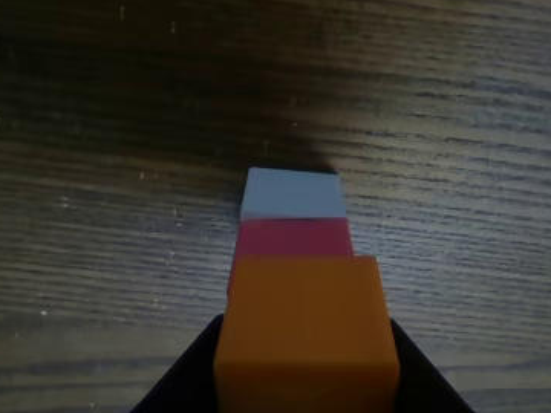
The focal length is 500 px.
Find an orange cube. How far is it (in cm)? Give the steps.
Location: (306, 369)
Opposite edges: (218, 347), (394, 347)
Apparent span = 394 - 218 = 176 px
Actual span ≈ 2.7 cm
Distance = focal length × actual span / apparent span = 500 × 2.7 / 176 = 7.7 cm
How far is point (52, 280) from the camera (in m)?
0.153
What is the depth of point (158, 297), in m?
0.156
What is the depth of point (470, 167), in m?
0.141
